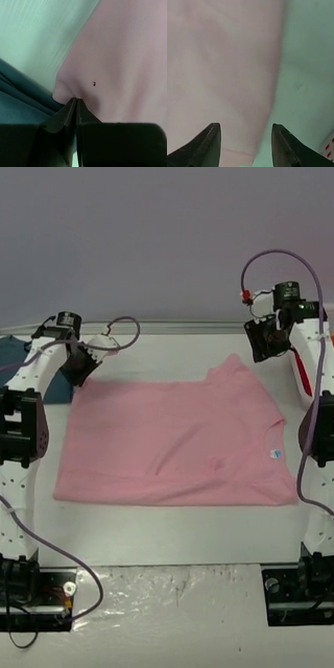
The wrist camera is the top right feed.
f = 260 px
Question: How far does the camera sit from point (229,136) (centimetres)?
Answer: Maybe 26.4 cm.

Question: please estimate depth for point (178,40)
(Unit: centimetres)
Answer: Depth: 22.2 cm.

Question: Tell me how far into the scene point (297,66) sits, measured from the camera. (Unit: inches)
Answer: 9.4 in, roughly.

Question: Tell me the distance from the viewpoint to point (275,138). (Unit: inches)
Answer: 5.1 in, roughly.

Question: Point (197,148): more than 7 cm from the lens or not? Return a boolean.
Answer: True

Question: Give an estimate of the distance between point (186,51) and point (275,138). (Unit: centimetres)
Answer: 13.3 cm or so.

